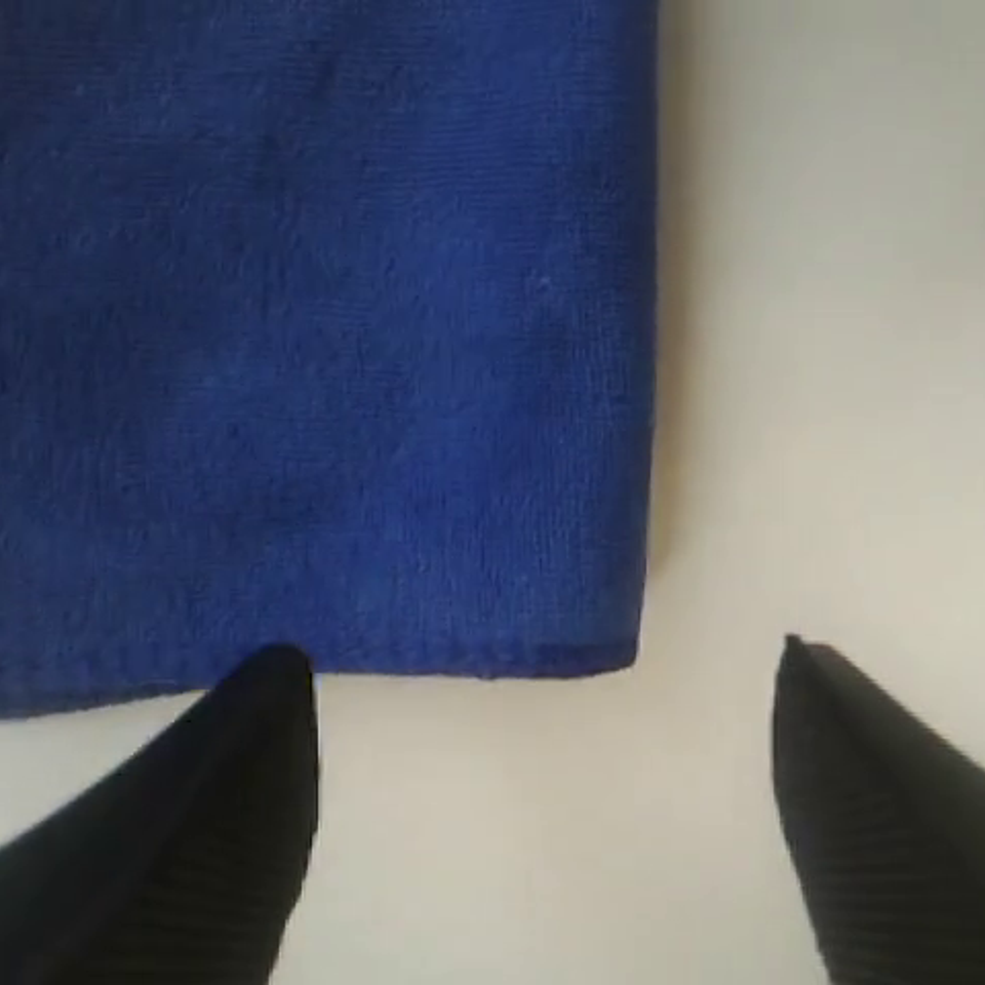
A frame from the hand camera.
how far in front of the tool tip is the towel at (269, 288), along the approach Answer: ~2.5 inches.
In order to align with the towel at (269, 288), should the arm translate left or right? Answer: Left.
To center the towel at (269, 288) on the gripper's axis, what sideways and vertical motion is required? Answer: Left: 1.8 inches, then up: 1.5 inches.
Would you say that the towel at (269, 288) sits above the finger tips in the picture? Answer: Yes.
